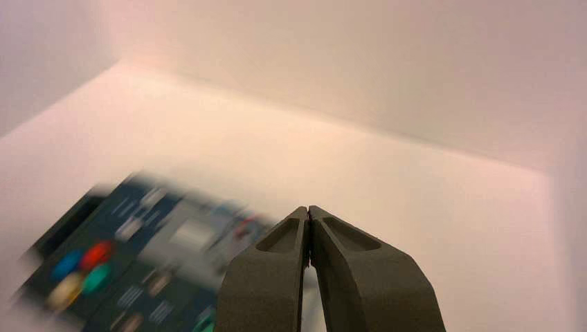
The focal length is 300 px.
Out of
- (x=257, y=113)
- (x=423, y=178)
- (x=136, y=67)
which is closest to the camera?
(x=423, y=178)

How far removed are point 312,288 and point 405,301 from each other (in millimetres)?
347

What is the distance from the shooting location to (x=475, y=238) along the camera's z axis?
1.615ft

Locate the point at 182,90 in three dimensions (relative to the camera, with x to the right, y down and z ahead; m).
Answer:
(-0.282, -0.205, 0.776)

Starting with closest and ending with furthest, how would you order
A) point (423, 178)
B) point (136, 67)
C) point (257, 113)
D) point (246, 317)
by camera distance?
1. point (246, 317)
2. point (423, 178)
3. point (257, 113)
4. point (136, 67)

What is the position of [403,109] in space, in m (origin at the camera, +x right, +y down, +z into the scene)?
(0.238, -0.120, 0.607)

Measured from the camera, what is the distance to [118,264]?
0.38 meters

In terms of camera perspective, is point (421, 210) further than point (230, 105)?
No

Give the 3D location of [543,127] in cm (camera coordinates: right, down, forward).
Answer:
(46.1, -7.3, 52.9)

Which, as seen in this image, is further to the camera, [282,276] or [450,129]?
[450,129]

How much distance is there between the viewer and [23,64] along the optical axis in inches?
25.93

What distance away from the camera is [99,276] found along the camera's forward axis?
369 mm

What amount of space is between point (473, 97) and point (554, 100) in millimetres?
120

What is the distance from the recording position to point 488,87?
0.52 meters

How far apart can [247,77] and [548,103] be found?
59.1 centimetres

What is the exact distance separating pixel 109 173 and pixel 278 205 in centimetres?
35.2

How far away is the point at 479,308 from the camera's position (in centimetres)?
42.0

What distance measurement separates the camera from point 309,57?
607 millimetres

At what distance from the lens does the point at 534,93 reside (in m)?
0.50

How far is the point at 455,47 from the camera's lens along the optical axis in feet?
1.62

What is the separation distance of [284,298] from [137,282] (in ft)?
1.21

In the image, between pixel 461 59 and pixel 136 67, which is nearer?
pixel 461 59

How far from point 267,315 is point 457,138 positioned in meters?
0.65
